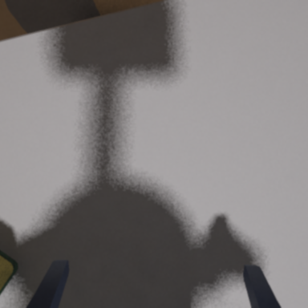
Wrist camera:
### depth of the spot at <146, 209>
175 mm.

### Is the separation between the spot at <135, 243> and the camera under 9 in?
Yes.

